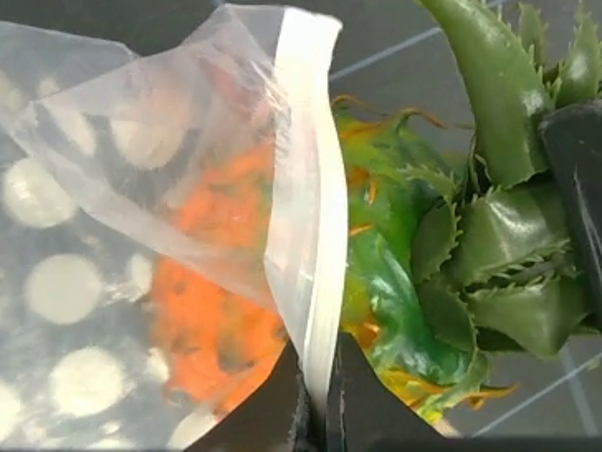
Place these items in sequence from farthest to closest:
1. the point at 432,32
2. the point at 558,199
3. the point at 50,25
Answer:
the point at 432,32
the point at 50,25
the point at 558,199

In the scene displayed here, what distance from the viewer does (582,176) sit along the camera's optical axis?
5.17 inches

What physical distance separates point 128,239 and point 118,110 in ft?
0.201

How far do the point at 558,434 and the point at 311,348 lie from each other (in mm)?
323

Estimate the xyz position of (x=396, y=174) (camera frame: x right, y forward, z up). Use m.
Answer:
(0.023, 0.157, 0.012)

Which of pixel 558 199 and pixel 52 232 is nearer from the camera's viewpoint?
pixel 558 199

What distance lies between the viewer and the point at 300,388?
0.105m

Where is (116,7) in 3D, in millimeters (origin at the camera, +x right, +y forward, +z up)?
(-80, 294, 95)

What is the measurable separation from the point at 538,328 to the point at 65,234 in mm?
235

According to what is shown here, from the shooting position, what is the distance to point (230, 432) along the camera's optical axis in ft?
0.284

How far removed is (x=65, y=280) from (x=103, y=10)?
0.124 m

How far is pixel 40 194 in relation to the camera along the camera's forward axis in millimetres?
307

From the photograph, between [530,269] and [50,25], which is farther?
[50,25]

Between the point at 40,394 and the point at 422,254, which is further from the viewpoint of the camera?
the point at 40,394

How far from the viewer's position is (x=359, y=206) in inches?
6.06

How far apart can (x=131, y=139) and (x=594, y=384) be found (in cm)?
30.4

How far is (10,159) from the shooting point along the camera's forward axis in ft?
0.987

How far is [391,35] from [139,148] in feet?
0.443

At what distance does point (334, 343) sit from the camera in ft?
0.398

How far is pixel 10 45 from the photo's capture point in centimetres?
28.8

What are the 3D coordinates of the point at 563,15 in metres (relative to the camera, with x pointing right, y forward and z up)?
(0.143, 0.352, 0.115)

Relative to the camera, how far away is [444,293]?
0.496ft

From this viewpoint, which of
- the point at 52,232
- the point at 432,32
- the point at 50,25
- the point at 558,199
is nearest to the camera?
the point at 558,199
